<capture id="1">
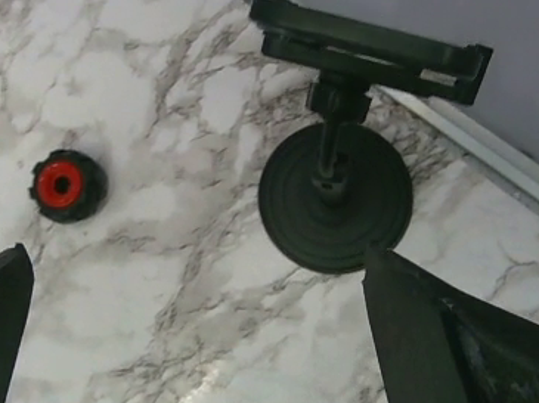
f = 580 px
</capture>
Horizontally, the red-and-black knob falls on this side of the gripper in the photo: left
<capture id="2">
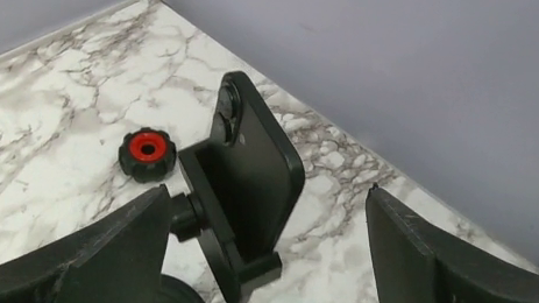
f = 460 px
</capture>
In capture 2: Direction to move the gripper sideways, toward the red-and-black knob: left.
